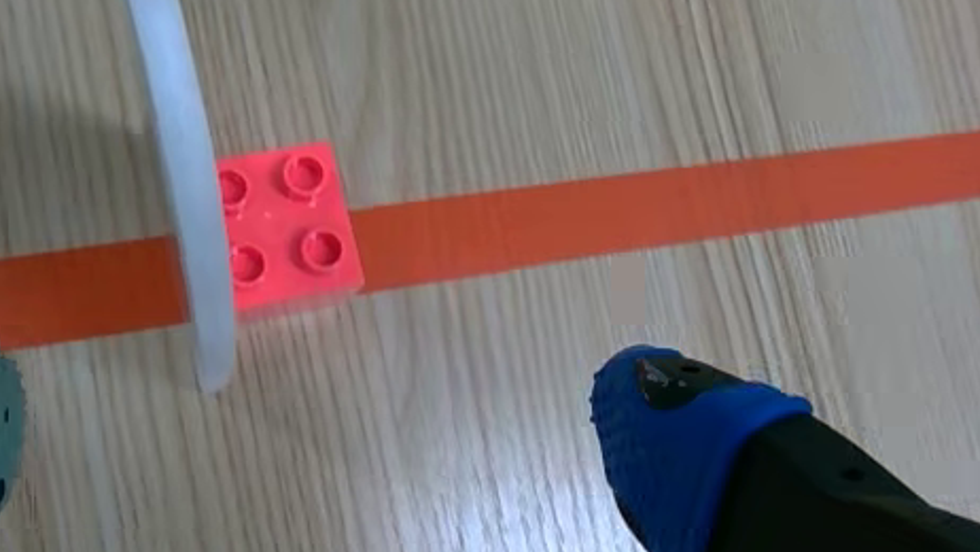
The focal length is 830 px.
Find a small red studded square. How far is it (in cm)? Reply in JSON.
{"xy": [291, 232], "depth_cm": 17.4}
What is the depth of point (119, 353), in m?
0.182
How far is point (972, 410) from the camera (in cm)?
23.2
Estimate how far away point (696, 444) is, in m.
0.096
